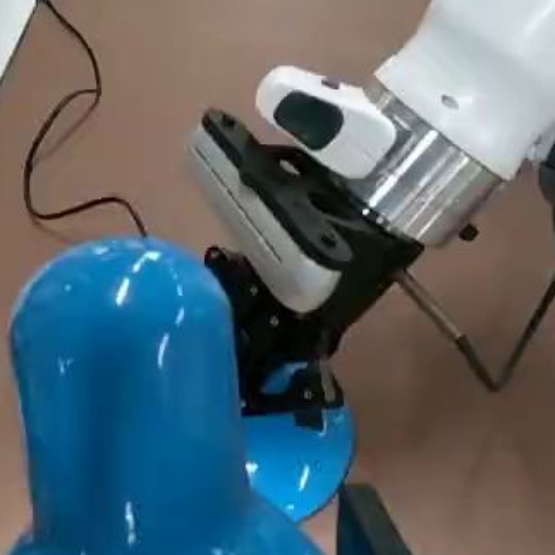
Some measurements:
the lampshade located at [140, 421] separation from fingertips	31 mm
